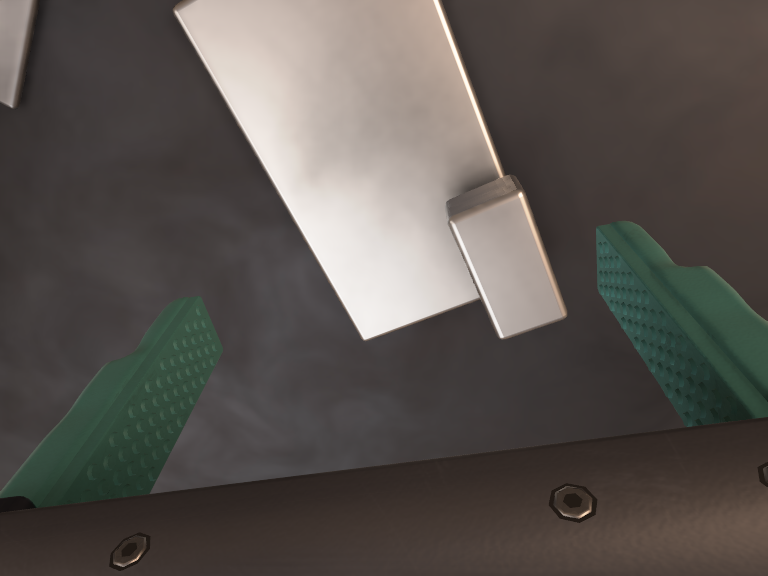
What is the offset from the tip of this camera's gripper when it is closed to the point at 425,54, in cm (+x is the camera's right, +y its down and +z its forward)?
(1.2, -8.7, 4.3)

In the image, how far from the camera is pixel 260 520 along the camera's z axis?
0.205 ft

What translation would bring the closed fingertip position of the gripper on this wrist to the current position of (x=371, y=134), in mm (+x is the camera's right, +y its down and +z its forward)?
(-8, -62, 58)

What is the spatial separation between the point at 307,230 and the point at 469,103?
0.277 ft

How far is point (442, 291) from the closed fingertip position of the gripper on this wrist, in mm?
94

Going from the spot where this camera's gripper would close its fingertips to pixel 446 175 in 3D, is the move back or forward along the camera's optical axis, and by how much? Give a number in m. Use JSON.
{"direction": "forward", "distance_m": 0.065}

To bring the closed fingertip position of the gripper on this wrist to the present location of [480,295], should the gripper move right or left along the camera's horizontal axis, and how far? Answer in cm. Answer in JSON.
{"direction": "right", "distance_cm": 3.5}

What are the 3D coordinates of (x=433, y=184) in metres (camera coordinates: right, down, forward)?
(0.020, -0.042, 0.219)

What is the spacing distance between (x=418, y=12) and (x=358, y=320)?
5.18 inches

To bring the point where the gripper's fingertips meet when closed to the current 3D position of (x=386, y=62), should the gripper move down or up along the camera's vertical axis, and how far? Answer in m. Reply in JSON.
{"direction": "up", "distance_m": 0.085}

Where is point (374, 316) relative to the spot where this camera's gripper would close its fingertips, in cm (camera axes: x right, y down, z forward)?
(-0.8, 1.2, 9.9)

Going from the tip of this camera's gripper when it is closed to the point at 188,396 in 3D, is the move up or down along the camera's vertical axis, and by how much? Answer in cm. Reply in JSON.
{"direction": "down", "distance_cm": 2.7}

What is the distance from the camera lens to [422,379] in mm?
276

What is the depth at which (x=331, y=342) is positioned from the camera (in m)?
0.267

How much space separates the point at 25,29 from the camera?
198mm

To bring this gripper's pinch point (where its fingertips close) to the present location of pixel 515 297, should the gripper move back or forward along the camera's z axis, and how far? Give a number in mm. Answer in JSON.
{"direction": "forward", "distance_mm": 58}

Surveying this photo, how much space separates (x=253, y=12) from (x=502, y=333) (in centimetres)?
15.3

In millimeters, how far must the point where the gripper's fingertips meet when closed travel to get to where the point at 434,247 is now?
85

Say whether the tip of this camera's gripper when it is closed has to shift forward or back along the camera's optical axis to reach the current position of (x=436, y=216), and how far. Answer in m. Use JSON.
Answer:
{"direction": "forward", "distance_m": 0.073}

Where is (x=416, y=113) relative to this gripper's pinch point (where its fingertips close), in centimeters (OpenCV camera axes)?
(0.9, -6.8, 5.3)
